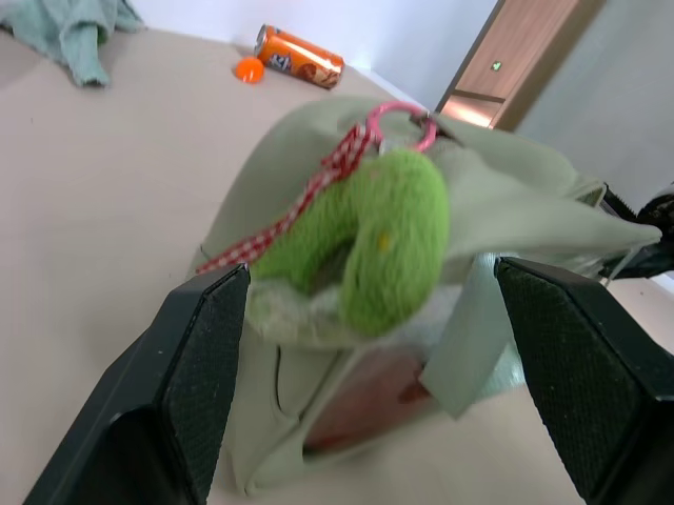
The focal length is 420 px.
1. Quick one: depth of the green plush keychain @ (384, 237)?
about 9.2 centimeters
2. Report the depth value at point (657, 347).
about 6.3 centimeters
3. From the camera, how far is point (373, 464)?
about 21.3 centimeters
4. If you stretched a string from point (363, 64) straight to the green plush keychain @ (384, 237), how long would it be?
about 98.7 centimeters
5. Check which of point (144, 22) and point (363, 64) is farther from the camera.
point (363, 64)
6. how far is point (280, 398) from point (144, 22) in real life
about 63.5 centimeters
